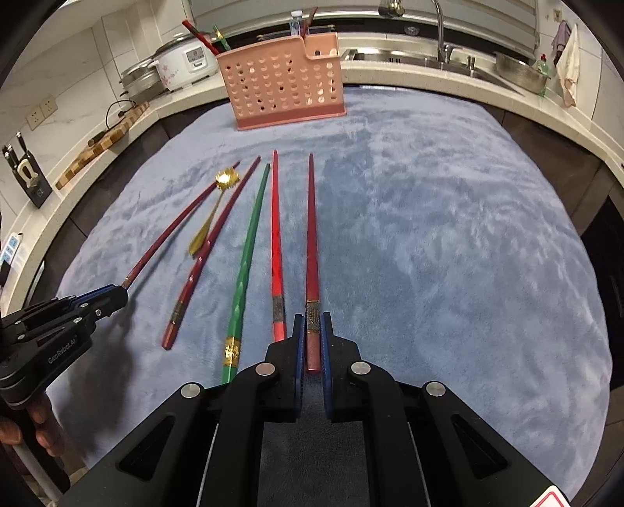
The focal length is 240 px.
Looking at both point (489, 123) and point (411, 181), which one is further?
point (489, 123)

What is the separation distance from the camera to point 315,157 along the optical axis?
0.845 ft

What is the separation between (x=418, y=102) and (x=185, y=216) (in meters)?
0.436

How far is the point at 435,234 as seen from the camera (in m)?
0.174

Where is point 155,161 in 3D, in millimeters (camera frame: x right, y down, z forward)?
(-301, -192, 360)

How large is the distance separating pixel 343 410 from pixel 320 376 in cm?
7.2

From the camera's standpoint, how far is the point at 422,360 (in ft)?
0.409

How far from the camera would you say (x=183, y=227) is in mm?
225

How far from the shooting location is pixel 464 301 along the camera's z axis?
13.8cm

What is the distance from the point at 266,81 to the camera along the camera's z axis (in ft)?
0.934

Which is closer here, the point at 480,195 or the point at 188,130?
the point at 480,195

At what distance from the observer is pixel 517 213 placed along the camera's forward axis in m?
0.170

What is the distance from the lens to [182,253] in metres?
0.203

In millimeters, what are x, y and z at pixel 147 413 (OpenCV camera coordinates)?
(-123, 112, 120)

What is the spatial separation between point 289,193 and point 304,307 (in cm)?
11.9

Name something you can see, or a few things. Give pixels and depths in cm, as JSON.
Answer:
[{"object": "dark red chopstick", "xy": [312, 242], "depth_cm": 18.6}]

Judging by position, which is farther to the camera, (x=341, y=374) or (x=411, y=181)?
(x=411, y=181)

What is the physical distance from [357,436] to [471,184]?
24.1 cm
